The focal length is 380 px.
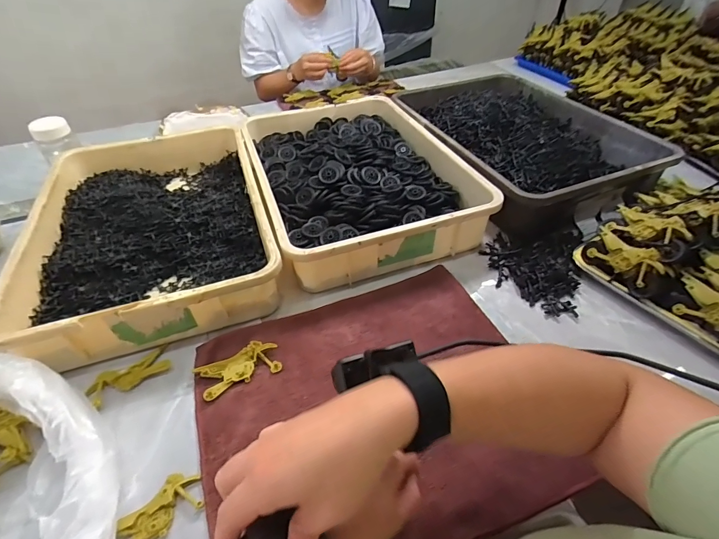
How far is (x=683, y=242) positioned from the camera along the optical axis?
1.764 feet

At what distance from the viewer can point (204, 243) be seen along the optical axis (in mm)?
647

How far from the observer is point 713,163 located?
0.770 meters

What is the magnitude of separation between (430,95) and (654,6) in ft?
3.074

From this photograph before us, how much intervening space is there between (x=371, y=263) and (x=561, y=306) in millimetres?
286

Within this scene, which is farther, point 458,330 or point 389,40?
point 389,40

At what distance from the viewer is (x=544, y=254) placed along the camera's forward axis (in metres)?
0.624

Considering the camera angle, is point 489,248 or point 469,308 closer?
point 469,308

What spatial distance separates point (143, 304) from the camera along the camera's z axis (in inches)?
18.35

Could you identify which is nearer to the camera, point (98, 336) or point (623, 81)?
point (98, 336)

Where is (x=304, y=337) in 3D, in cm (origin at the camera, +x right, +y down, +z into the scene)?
(-7.6, 9.4, 53.2)

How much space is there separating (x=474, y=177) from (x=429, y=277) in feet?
0.636

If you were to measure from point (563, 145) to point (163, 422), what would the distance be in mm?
859

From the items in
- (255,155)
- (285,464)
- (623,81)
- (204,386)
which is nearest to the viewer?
(285,464)

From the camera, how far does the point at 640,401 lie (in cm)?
28.5

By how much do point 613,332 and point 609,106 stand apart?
682 mm

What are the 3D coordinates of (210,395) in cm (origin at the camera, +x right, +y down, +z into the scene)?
(-18.3, 15.4, 47.2)

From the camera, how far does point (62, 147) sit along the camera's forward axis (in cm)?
79.2

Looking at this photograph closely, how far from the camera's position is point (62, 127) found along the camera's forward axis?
764 mm

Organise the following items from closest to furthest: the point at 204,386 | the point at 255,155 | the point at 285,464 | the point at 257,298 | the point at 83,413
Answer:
the point at 285,464 → the point at 83,413 → the point at 204,386 → the point at 257,298 → the point at 255,155

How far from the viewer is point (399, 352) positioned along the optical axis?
0.986ft

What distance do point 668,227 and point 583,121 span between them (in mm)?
409

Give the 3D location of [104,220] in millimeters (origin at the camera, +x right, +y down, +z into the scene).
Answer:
(-428, -83, 645)
